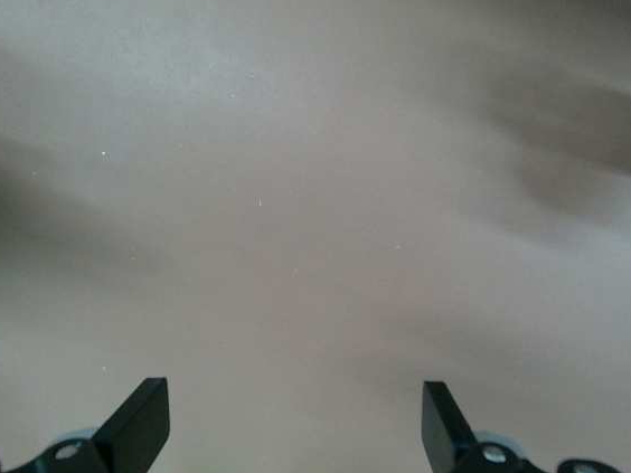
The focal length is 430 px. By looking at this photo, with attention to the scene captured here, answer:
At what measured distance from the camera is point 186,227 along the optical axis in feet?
1.949

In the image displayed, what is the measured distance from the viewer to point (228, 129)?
570 mm

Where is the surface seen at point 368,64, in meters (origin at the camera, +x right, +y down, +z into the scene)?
(0.068, -0.219, 0.546)

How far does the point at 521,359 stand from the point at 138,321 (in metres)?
0.542

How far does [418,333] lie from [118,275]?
42.7cm

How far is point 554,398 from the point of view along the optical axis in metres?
0.597

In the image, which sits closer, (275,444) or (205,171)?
(205,171)

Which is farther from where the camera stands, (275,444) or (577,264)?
(275,444)

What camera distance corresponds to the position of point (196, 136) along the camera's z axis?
1.884 ft

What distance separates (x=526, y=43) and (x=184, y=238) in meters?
0.512

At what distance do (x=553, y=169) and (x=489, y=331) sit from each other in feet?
0.763

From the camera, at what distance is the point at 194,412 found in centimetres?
63.6

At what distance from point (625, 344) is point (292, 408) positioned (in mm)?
474

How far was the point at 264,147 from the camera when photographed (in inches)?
22.46

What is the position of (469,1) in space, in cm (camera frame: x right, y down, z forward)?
(19.1, -29.2, 52.7)

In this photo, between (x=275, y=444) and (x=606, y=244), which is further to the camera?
(x=275, y=444)

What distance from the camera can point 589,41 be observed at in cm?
52.4

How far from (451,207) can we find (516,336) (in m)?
0.202

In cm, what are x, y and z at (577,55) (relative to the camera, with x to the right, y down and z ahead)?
(32.9, -22.8, 52.8)

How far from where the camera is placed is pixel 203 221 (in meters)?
0.591

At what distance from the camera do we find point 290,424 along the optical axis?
62.9 centimetres
